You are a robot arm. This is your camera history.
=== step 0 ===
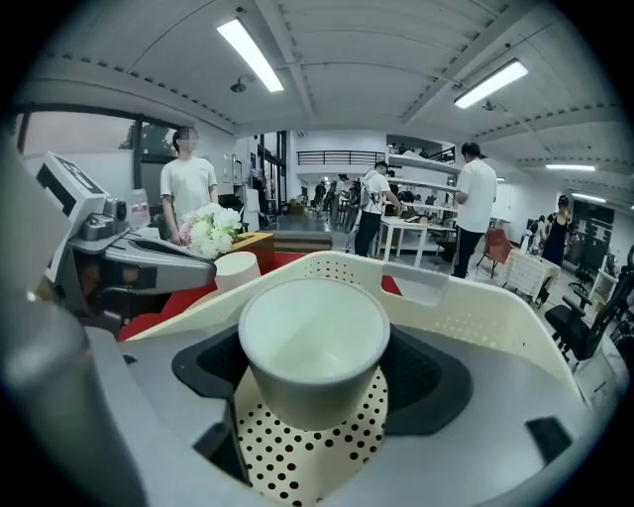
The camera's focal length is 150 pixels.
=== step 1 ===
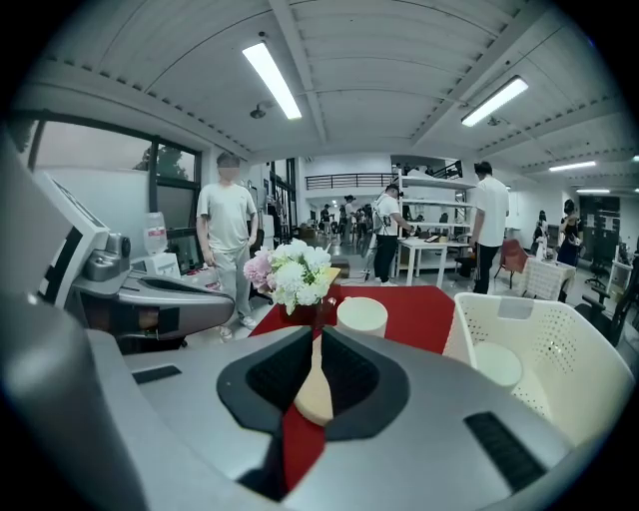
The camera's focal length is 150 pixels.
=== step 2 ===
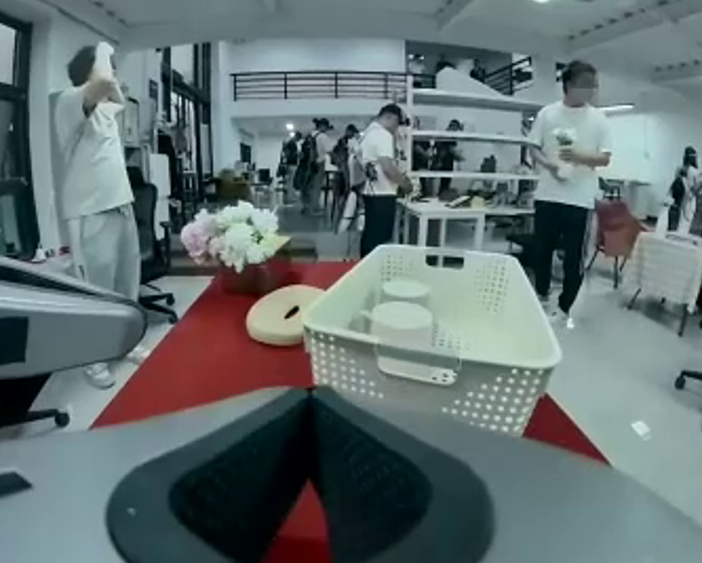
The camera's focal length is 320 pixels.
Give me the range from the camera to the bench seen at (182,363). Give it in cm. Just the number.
47

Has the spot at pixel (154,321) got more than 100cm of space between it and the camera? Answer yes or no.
yes

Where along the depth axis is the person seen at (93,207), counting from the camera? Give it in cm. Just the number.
123

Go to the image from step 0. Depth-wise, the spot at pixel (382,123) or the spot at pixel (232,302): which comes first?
spot at pixel (232,302)

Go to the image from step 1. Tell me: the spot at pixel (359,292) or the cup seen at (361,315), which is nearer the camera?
cup seen at (361,315)

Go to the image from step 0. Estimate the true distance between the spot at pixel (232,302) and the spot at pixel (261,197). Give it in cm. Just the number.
422

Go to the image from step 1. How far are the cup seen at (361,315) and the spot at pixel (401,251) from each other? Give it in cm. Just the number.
274

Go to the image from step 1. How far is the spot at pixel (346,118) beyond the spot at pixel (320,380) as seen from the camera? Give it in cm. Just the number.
188

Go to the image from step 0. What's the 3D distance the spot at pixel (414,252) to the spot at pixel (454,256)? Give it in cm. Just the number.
79

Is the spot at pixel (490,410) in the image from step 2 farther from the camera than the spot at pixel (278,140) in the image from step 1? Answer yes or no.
no

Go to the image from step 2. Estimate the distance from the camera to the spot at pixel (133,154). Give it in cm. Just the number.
275

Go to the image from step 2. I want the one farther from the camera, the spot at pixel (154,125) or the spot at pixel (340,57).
spot at pixel (340,57)

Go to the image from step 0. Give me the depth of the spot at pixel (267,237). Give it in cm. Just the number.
48

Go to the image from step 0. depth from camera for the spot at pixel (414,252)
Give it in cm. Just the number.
281

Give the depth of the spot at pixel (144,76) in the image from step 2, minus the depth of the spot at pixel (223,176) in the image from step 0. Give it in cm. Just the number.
98

